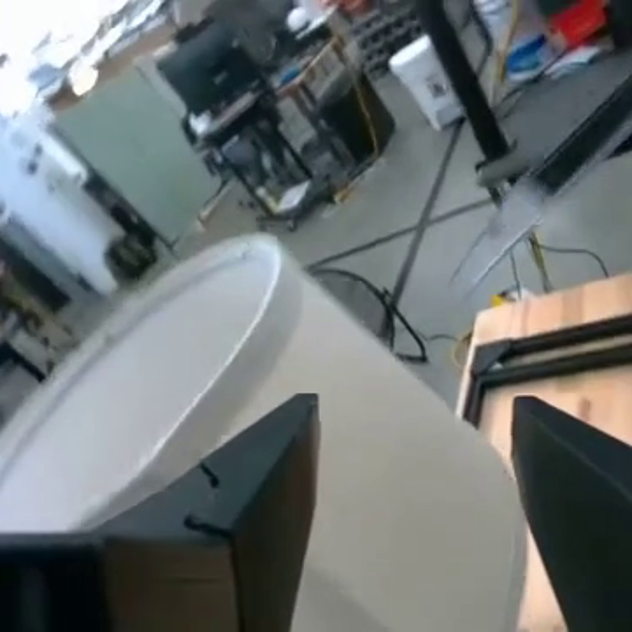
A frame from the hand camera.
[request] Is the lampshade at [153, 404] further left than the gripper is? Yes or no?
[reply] Yes.
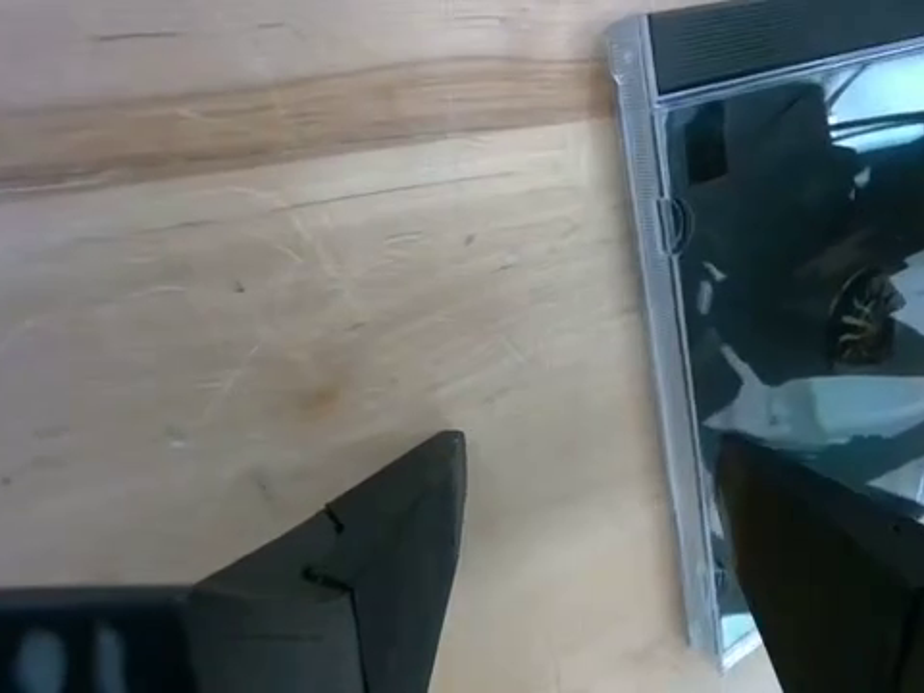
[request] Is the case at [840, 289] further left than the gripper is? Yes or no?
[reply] No.
